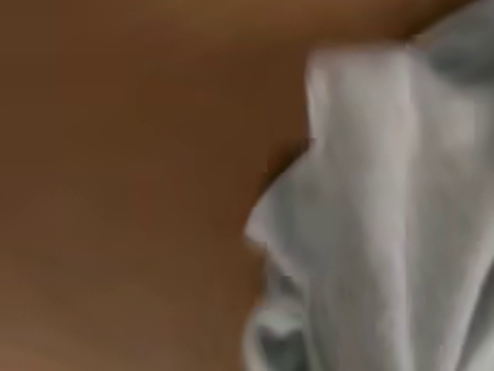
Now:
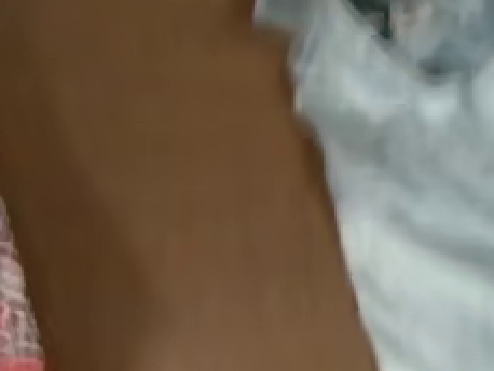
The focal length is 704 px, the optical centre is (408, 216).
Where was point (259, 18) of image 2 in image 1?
out of view
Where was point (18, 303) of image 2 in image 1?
out of view
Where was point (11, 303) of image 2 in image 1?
out of view
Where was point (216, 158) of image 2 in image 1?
out of view
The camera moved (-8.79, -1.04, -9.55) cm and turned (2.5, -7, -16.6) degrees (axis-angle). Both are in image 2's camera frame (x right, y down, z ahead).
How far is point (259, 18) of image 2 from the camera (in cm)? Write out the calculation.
Same point in image 1: out of view, so can't triangulate
Estimated depth ≈ 31.1 cm
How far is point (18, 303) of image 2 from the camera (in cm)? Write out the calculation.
Same point in image 1: out of view, so can't triangulate
Estimated depth ≈ 30.6 cm
